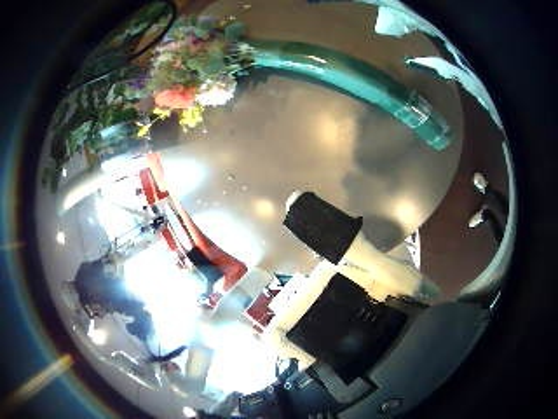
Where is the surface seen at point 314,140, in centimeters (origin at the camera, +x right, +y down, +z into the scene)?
(5.2, -8.7, 15.9)

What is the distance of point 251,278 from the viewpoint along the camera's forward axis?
1.448 feet

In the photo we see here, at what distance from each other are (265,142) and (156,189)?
10.538ft

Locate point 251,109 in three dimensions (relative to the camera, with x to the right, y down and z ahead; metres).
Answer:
(-0.038, -0.156, 0.180)

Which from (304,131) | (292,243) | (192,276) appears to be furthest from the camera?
(192,276)

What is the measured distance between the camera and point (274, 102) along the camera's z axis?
0.159 metres

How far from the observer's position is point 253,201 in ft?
0.866

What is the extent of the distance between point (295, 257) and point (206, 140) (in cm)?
32.9

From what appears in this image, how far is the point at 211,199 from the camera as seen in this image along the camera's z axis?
349 mm

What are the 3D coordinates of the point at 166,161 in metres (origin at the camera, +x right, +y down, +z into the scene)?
(-0.463, -0.190, 0.442)

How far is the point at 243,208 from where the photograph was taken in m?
0.291

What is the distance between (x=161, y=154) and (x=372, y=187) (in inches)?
29.56

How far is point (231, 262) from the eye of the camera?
1.122 meters

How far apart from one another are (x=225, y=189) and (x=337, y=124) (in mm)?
256

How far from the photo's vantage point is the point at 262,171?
0.223 metres

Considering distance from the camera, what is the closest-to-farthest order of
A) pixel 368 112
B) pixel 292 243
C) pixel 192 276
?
1. pixel 368 112
2. pixel 292 243
3. pixel 192 276

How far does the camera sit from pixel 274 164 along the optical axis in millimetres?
206

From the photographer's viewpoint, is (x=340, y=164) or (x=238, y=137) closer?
(x=340, y=164)

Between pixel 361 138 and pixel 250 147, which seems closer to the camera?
pixel 361 138

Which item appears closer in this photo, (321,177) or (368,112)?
(368,112)

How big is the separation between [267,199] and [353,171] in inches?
5.91

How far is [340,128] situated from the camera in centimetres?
13.5

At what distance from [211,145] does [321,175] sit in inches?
9.47
